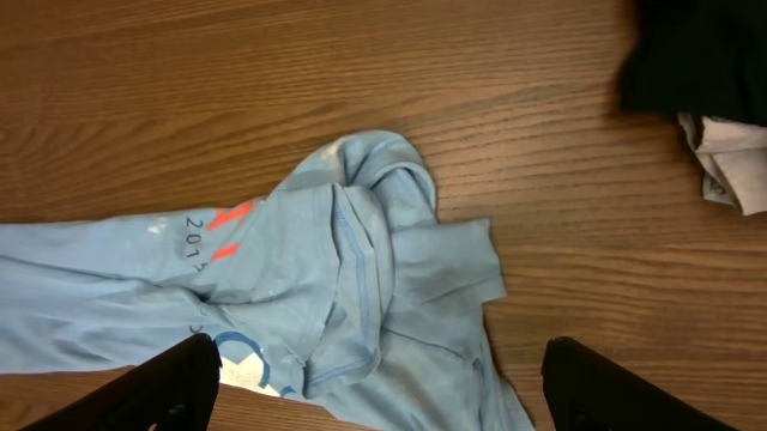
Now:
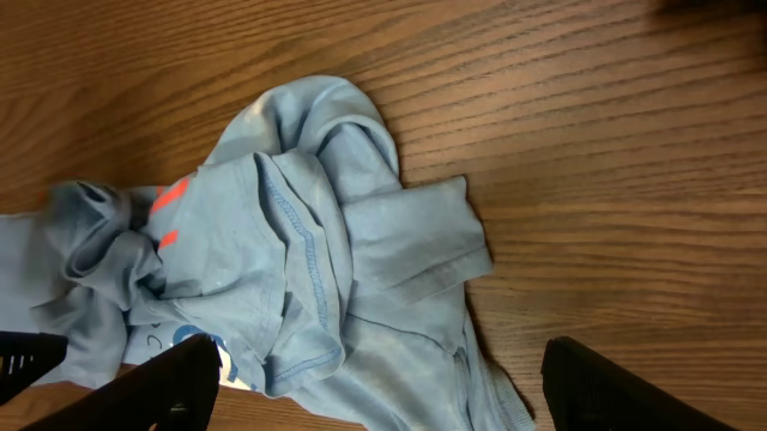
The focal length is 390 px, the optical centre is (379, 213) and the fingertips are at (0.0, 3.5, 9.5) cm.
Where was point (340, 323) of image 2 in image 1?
[379, 332]
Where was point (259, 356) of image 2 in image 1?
[300, 359]
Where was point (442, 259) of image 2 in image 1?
[466, 282]
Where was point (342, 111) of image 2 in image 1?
[398, 159]
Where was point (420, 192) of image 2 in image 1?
[453, 227]
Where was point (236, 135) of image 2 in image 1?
[311, 169]
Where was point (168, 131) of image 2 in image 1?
[220, 162]
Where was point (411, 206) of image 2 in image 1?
[446, 238]
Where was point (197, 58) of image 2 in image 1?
[255, 107]
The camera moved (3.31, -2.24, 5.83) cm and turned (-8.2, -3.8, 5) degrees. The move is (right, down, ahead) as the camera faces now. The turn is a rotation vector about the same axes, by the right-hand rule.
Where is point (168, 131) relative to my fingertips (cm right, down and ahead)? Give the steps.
Match in image 1: (220, 162)
Lens distortion: small
Corrected for the turn = (220, 162) rotated by (8.2, 3.8, -5) degrees = (239, 119)
Shift in x = 239 − 168 = 71 px
Pixels from centre = 239 − 379 = -140 px
Depth = (focal length × move right − pixels from centre × move ahead) / shift = (390 × 3.31 − (-140) × 5.83) / 71 = (1290.9 − (-816.2)) / 71 = 2107.1 / 71 = 29.7 cm
Right of the camera ≈ -16.3 cm
Down from the camera ≈ -6.4 cm
From the fingertips = (right, down, depth) − fingertips = (-16.3, -6.4, 29.7) − (0.0, 3.5, 9.5) = (-16.3, -9.9, 20.2) cm
Between the fingers? no
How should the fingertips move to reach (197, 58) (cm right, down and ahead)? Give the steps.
Match in image 1: (255, 107)
Lens distortion: small
Corrected for the turn = (255, 107) rotated by (8.2, 3.8, -5) degrees = (266, 58)
Shift in x = 266 − 197 = 69 px
Pixels from centre = 266 − 379 = -113 px
Depth = (focal length × move right − pixels from centre × move ahead) / shift = (390 × 3.31 − (-113) × 5.83) / 69 = (1290.9 − (-658.79)) / 69 = 1949.69 / 69 = 28.3 cm
Right of the camera ≈ -13.4 cm
Down from the camera ≈ -11.4 cm
From the fingertips = (right, down, depth) − fingertips = (-13.4, -11.4, 28.3) − (0.0, 3.5, 9.5) = (-13.4, -14.9, 18.8) cm
Between the fingers? no
